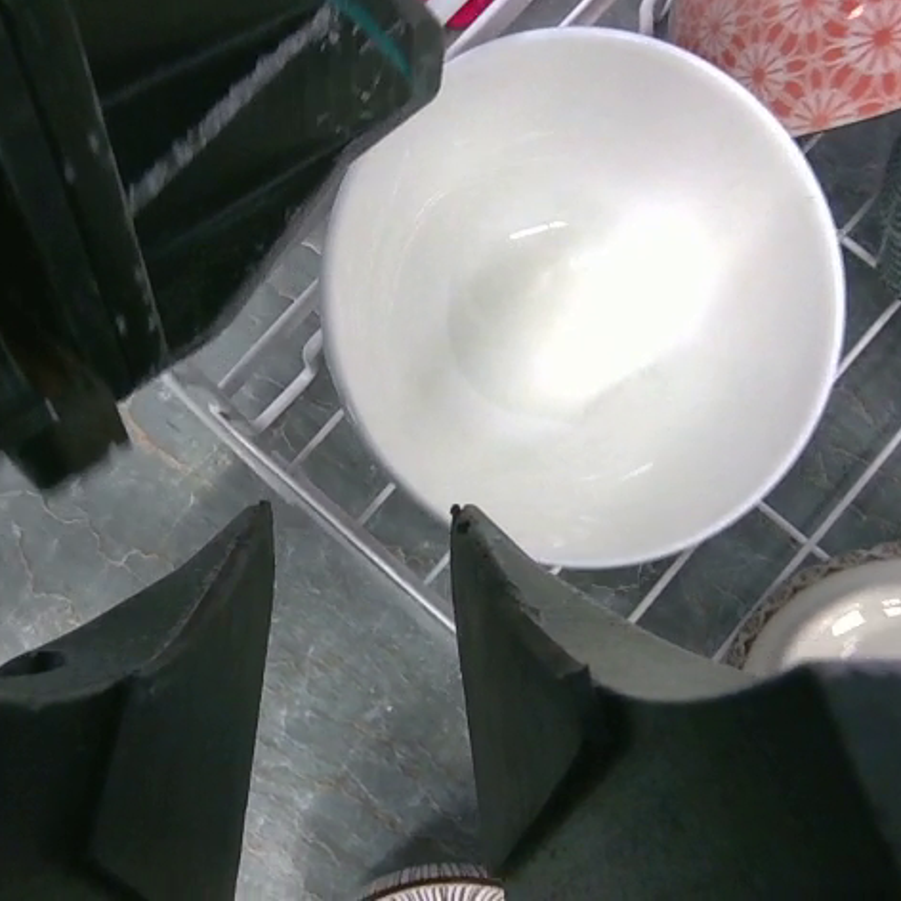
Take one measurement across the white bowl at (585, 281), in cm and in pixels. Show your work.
Physical span: about 11.3 cm
Opposite edges: (409, 489), (766, 111)
Span in pixels = sqrt((766 - 409)^2 + (489 - 111)^2) = 520 px
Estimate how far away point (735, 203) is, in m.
0.173
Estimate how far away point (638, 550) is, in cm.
16.1
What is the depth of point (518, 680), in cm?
8.3
